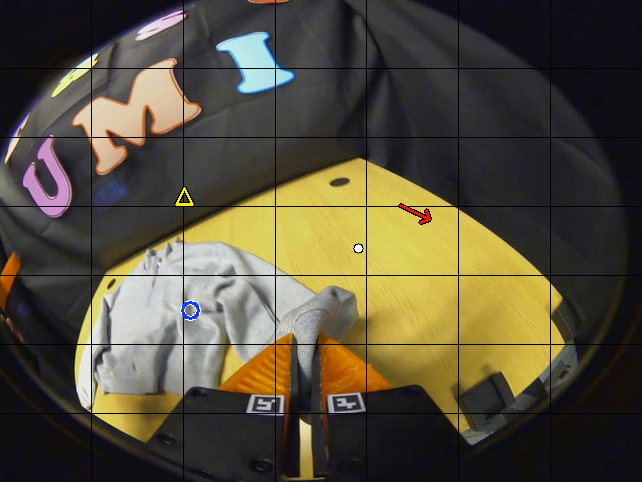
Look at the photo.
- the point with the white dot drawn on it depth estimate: 34 centimeters.
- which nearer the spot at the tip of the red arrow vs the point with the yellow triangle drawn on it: The spot at the tip of the red arrow.
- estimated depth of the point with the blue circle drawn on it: 29 centimeters.
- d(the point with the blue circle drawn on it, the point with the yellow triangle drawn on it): 44 centimeters.
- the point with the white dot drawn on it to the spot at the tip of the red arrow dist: 15 centimeters.
